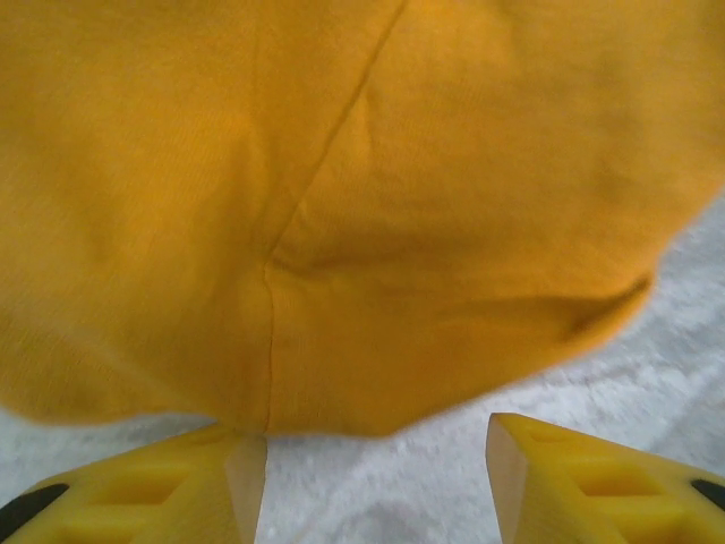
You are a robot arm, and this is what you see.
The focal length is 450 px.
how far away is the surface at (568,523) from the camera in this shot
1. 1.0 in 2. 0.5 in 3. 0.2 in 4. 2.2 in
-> 4
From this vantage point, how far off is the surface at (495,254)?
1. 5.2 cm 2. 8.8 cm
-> 2
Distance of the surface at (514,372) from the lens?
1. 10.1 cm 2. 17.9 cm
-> 1
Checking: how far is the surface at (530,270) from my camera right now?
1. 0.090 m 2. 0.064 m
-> 1
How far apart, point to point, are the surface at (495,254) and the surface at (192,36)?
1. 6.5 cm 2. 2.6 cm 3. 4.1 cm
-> 1
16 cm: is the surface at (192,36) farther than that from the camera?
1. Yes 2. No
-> 2
